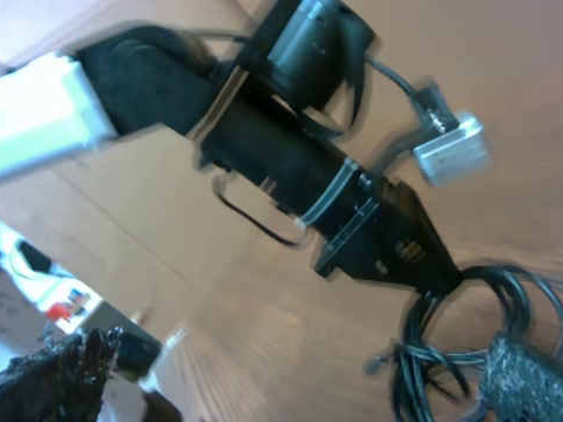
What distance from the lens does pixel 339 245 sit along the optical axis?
238mm

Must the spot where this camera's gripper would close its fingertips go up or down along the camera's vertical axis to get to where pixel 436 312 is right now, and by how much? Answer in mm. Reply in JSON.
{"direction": "down", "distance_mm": 77}

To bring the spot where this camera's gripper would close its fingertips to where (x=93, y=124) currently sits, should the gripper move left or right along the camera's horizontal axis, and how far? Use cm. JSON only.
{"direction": "left", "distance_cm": 11.9}

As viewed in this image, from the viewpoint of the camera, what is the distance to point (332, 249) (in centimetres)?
24.1

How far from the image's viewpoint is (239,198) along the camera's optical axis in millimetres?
1022

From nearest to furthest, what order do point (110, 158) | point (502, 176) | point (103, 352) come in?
point (103, 352)
point (502, 176)
point (110, 158)

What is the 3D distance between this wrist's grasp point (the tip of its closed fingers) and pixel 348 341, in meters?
0.423

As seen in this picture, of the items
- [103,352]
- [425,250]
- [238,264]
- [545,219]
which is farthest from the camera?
[238,264]

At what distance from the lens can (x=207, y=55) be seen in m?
0.245

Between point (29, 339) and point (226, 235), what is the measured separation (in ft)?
2.317

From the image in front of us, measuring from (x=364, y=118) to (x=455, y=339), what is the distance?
76.1 centimetres

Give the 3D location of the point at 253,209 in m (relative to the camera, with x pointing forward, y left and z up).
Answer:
(1.036, 0.073, 0.005)

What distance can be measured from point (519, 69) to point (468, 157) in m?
0.547

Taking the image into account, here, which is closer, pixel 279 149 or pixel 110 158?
pixel 279 149

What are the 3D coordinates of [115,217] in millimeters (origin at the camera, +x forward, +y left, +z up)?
(923, 391, -15)

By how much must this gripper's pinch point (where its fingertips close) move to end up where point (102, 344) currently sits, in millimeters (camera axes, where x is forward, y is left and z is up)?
(3, 50, 1)

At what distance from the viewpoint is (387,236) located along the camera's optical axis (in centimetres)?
23.6

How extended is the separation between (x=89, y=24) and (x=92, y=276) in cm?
57.5

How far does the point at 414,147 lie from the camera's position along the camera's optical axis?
22.8cm

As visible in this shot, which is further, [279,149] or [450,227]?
[450,227]

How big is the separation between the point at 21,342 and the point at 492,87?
0.770m

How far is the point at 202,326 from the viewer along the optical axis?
3.013 feet

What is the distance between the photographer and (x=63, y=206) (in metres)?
0.885

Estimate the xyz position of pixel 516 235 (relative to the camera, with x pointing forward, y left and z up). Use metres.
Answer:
(0.399, -0.257, -0.026)

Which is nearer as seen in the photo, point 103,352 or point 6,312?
point 103,352

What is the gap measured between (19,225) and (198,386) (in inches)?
20.74

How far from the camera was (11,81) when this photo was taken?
9.38 inches
